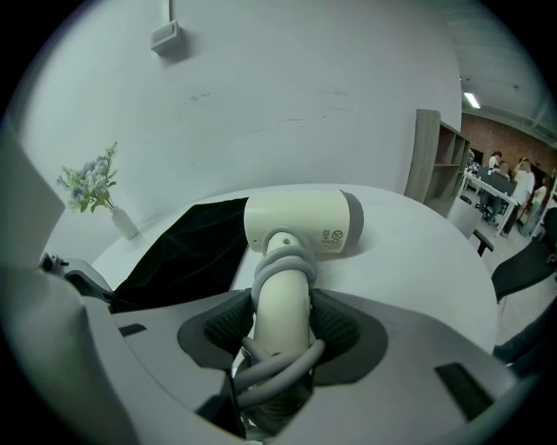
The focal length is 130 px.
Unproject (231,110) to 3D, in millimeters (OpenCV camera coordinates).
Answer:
(-146, -341, 313)

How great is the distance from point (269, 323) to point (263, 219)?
0.090 metres

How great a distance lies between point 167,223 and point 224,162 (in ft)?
0.890

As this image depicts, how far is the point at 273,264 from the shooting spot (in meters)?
0.102

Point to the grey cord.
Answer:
(281, 260)

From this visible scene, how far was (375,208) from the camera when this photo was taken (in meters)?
0.236

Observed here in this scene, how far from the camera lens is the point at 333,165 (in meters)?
0.476

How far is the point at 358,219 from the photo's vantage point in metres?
0.127

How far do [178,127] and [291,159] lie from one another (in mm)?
389

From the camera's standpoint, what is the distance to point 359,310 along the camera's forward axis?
2.48 inches

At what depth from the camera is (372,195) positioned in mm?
278

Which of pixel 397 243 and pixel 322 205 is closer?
pixel 322 205

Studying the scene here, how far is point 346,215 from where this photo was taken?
0.408ft

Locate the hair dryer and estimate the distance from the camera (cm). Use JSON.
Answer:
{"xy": [299, 225], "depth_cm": 12.8}

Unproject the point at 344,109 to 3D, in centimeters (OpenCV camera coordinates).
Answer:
(23.0, -41.2, 36.1)

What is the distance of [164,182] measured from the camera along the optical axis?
0.374m

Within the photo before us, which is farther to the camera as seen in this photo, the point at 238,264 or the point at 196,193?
the point at 196,193

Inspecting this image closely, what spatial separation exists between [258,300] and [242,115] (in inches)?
18.35
